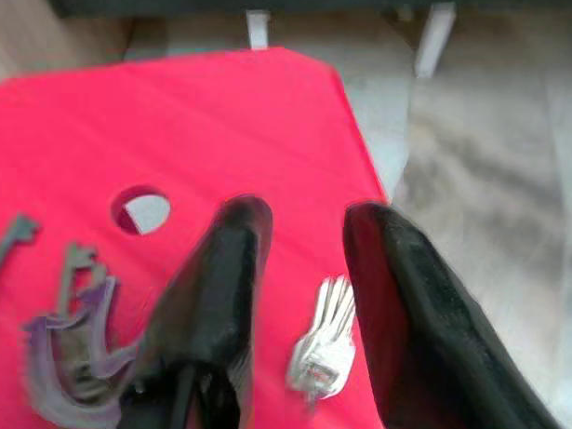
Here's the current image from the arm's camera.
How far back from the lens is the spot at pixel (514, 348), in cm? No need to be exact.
Approximately 58cm
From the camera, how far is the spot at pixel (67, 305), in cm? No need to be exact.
Approximately 16cm
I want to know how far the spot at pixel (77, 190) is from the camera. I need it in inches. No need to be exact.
Approximately 8in
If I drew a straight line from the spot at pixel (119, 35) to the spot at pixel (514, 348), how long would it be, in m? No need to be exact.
Approximately 1.03m
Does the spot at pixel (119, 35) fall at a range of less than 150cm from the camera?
Yep
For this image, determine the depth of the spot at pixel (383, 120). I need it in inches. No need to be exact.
Approximately 33in
